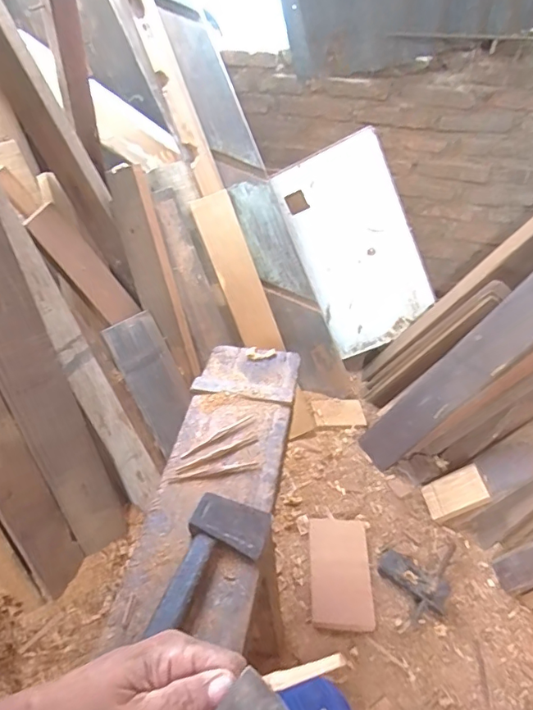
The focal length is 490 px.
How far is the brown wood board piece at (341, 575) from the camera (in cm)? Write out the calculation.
Endpoints: (338, 519), (344, 631)
Actual span ≈ 28.4 cm
Span in the image = √((344 − 338)² + (631 − 519)²) = 112 px
Depth = focal length × actual span / span in the image = 490 × 28.4 / 112 = 124.2 cm
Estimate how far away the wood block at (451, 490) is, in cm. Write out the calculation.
Endpoints: (427, 508), (484, 481)
Actual span ≈ 17.4 cm
Span in the image = √((484 − 427)² + (508 − 481)²) = 63 px
Depth = focal length × actual span / span in the image = 490 × 17.4 / 63 = 135.3 cm
